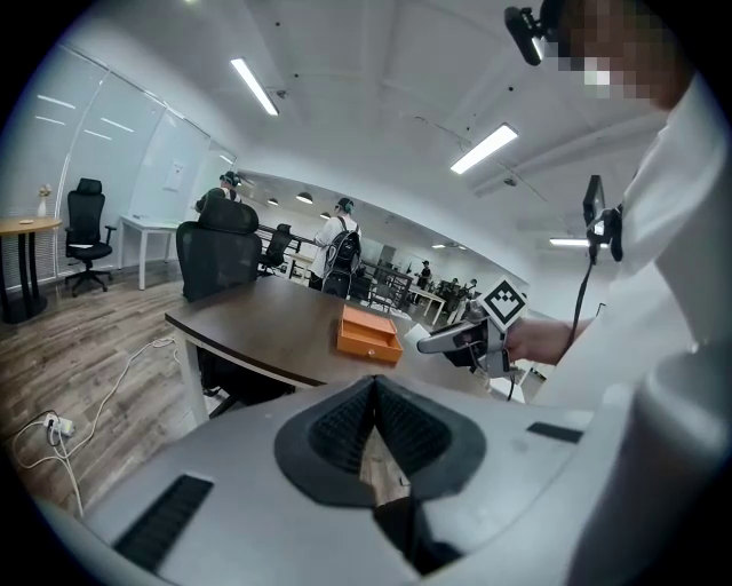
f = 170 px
which nearer the box located at (368, 334) vs the spot at (375, 242): The box located at (368, 334)
viewer distance to the spot at (499, 191): 10.0ft
farther from camera (the spot at (511, 189) vs the spot at (405, 346)): The spot at (511, 189)
the spot at (389, 370) camera range: 1.9ft
